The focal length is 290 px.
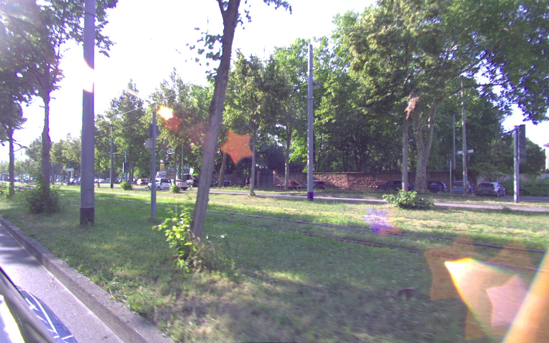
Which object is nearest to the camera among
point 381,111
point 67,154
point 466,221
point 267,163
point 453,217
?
point 466,221

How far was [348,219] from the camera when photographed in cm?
895

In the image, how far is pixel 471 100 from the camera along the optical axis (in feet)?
84.6

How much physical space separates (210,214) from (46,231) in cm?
527

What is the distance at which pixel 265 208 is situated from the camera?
1371 centimetres

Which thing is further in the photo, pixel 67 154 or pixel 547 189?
pixel 67 154

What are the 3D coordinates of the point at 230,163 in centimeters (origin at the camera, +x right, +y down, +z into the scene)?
(-841, -155, 6092)

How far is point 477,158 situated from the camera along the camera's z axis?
1879 inches

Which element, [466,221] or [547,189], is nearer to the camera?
[466,221]

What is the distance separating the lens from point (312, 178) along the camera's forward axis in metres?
16.0

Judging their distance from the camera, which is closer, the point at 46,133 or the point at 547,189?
the point at 46,133

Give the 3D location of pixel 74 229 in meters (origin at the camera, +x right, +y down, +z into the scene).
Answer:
(-5.77, 1.70, 8.43)

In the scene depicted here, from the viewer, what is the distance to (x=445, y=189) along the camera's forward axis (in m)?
25.2

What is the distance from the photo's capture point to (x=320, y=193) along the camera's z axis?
29026 mm

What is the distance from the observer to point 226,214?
37.2 ft

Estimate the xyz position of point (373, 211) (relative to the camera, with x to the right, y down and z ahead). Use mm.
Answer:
(4048, 1583, 11219)

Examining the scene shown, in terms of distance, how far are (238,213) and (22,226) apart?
6580mm

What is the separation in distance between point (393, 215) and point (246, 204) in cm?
787

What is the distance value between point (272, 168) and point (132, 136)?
34.7 m

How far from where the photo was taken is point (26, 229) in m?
7.69

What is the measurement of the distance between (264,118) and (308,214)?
29.9 ft

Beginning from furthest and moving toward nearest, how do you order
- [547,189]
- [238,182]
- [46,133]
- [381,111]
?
[238,182] > [547,189] > [381,111] > [46,133]

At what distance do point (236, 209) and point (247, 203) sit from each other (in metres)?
4.40
